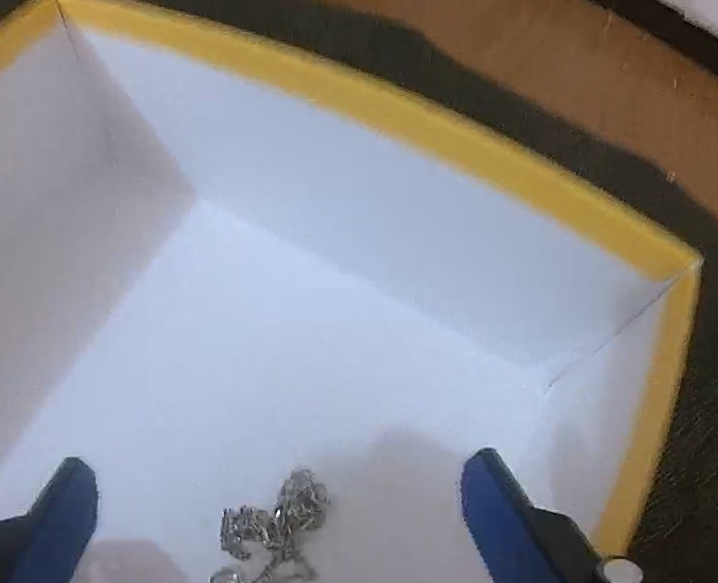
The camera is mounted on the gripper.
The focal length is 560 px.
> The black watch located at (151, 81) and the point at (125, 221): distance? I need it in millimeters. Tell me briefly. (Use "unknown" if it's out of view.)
unknown
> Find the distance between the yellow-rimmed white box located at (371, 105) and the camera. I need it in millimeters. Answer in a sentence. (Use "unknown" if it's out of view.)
The range from the camera to the yellow-rimmed white box located at (371, 105) is 157 mm.
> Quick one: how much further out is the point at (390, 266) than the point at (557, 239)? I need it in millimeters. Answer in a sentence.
The offset in depth of the point at (390, 266) relative to the point at (557, 239) is 60 mm.
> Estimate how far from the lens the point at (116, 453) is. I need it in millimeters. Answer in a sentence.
The distance between the camera and the point at (116, 453) comes out to 192 mm.
